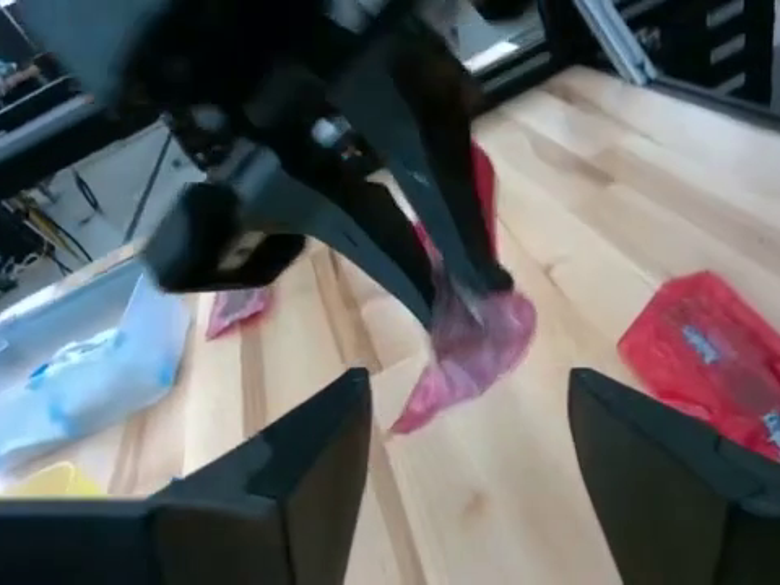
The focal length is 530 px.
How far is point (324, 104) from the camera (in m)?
0.17
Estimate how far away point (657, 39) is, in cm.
56.7
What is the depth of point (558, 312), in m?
0.31
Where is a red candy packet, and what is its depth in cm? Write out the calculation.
Location: (241, 303)
Endpoints: (208, 320), (266, 288)
Size in pixels = √((266 − 208)² + (320 − 288)²) = 66 px
True size ≈ 6.0 cm
Distance = focal length × true size / size in pixels = 530 × 6.0 / 66 = 48.2 cm
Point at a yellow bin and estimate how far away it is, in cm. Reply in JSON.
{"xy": [56, 481], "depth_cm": 27.1}
